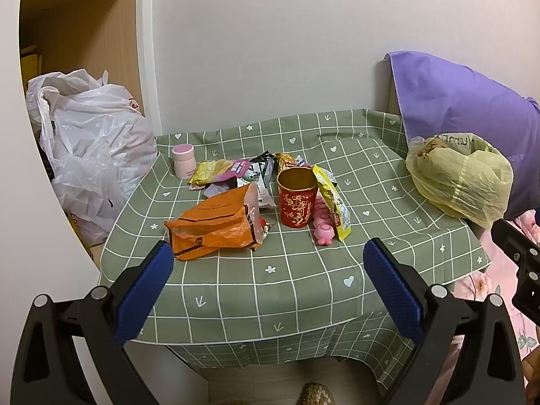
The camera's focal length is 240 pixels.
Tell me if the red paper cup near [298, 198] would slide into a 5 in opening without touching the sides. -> Yes.
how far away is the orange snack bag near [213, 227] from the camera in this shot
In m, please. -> Approximately 0.290 m.
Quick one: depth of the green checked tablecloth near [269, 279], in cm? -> Approximately 29.3 cm.
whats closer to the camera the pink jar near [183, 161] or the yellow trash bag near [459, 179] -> The yellow trash bag.
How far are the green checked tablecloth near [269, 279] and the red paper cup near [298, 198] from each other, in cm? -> Approximately 12.2 cm.
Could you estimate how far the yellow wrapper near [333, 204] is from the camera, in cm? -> Approximately 33.3 cm.
